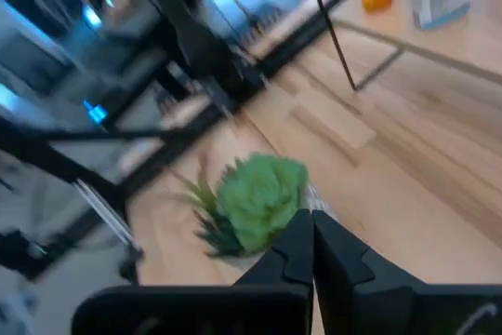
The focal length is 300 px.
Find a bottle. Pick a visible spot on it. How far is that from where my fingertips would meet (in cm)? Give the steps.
Where the fingertips would meet: at (314, 221), depth ≈ 10.9 cm
Bottle: at (442, 17), depth ≈ 30.8 cm
Forward = object depth − fingertip depth = 30.8 − 10.9 = 19.9 cm
Right of the fingertips ≈ 15.2 cm
Down from the fingertips ≈ -17.4 cm
Distance = √(forward² + right² + down²) = √(19.9² + 15.2² + (-17.4)²) = 30.5 cm
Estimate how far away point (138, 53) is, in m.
1.012
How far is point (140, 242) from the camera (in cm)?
58.6
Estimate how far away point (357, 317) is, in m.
0.060
